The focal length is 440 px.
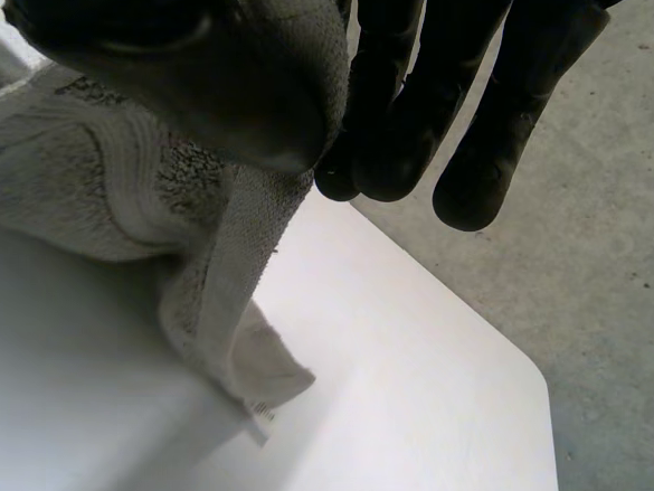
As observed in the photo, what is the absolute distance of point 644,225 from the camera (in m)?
0.630

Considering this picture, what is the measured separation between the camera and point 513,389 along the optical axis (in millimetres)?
626

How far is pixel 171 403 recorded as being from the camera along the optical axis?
0.318 metres

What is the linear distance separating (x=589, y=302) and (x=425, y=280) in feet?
0.839

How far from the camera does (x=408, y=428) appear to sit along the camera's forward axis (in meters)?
0.435

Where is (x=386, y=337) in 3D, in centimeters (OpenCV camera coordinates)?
(7.2, 11.0, 53.6)

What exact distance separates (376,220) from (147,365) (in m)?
0.532

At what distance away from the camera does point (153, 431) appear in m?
0.299

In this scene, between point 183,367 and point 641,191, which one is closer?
point 183,367

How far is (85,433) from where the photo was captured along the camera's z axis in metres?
0.276

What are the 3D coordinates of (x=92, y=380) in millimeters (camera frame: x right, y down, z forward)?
(-157, 91, 296)

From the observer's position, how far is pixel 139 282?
364mm

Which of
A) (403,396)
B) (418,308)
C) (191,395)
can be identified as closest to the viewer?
(191,395)

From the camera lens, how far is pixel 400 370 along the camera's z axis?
1.638 ft

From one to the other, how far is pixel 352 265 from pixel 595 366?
1.444 ft

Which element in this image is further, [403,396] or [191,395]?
[403,396]

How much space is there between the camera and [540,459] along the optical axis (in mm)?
535

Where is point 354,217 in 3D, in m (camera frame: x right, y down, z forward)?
(0.048, -0.049, 0.761)

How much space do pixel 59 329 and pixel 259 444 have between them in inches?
6.53

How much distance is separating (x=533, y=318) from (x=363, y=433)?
0.457 m

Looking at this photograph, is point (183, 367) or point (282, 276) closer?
point (183, 367)

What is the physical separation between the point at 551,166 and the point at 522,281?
191mm

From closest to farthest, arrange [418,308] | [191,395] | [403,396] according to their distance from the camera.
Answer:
[191,395]
[403,396]
[418,308]
